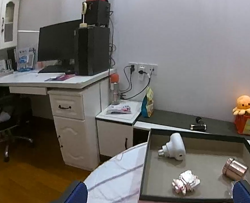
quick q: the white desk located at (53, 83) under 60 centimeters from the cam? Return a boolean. False
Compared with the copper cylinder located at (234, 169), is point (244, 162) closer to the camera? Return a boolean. False
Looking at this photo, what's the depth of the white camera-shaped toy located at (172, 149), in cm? 40.2 centimeters
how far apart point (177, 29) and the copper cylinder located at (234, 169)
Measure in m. 1.215 meters
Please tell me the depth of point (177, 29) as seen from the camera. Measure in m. 1.274 meters
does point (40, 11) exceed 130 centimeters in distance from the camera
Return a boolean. True
